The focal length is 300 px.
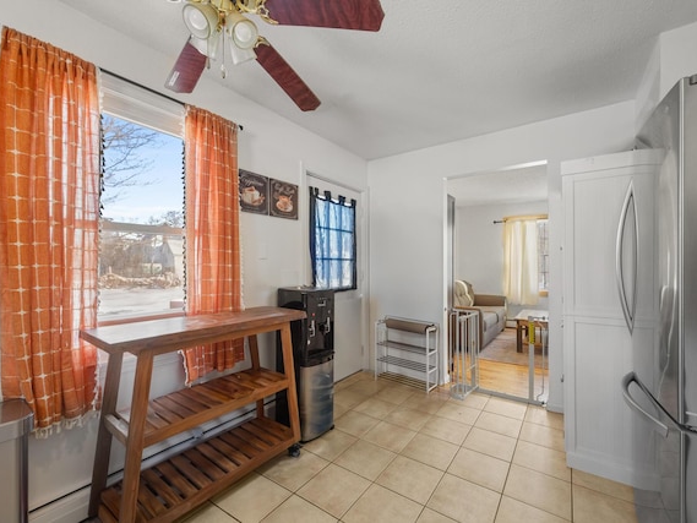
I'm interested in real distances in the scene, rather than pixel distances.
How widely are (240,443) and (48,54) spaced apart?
2.28 metres

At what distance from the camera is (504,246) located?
609 cm

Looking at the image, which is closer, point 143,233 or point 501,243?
point 143,233

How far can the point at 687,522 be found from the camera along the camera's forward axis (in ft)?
3.13

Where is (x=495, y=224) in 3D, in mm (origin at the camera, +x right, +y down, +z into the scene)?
(3177, -789, 6287)

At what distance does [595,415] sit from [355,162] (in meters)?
3.13

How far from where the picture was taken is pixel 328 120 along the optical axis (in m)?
2.70

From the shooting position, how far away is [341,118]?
264 cm

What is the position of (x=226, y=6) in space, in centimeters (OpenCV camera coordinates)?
(-44, -92, 109)

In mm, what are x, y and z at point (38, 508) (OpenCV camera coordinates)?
(-1442, 1156, 1446)

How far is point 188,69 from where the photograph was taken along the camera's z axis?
4.47 feet

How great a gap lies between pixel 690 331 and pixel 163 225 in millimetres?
2552

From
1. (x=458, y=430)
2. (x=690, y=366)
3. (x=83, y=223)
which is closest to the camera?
(x=690, y=366)

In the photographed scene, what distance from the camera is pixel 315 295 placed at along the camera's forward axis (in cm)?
232

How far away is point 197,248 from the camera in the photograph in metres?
1.94

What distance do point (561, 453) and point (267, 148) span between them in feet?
10.3

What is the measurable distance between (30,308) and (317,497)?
5.53 feet

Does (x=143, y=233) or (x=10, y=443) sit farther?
(x=143, y=233)

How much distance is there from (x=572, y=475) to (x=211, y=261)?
264cm

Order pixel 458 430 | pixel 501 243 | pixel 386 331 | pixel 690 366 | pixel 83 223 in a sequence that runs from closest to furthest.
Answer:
pixel 690 366 < pixel 83 223 < pixel 458 430 < pixel 386 331 < pixel 501 243

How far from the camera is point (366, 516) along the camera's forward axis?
154 cm

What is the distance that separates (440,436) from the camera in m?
2.23

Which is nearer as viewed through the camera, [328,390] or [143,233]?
[143,233]
